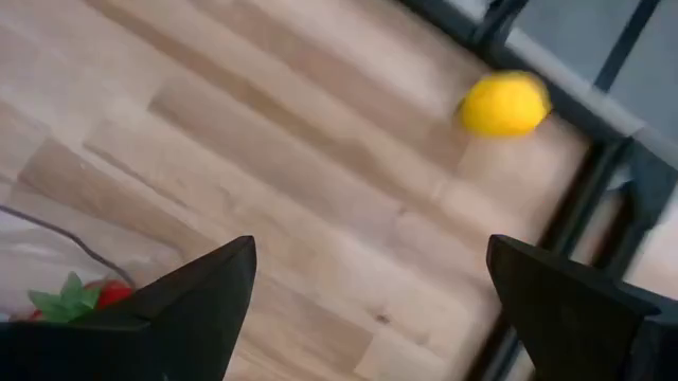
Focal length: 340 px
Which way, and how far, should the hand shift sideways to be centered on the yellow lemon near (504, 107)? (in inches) 4.2 in right, more or less.
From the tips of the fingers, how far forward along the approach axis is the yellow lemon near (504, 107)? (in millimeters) 165 mm in the pointing direction.
